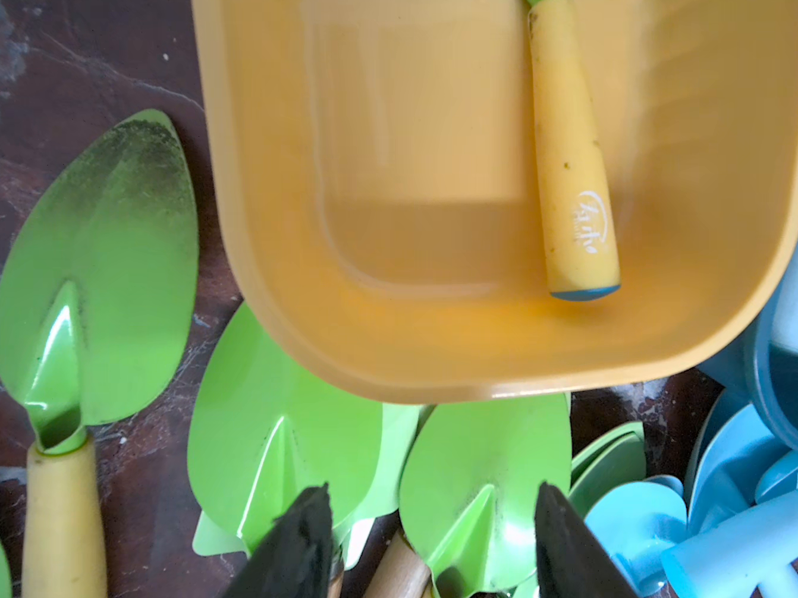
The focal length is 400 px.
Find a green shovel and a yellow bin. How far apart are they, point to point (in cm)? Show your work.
Green shovel: pixel (94, 306), depth ≈ 13.1 cm
Yellow bin: pixel (359, 28), depth ≈ 14.9 cm
Gap across the image ≈ 12.7 cm
Depth gap = 14.9 − 13.1 = 1.8 cm
Total distance = √(gap across the image² + depth gap²) = √(12.7² + 1.8²) = 12.8 cm
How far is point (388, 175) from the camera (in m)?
0.160
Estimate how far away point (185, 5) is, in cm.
14.1
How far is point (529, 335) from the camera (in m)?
0.139
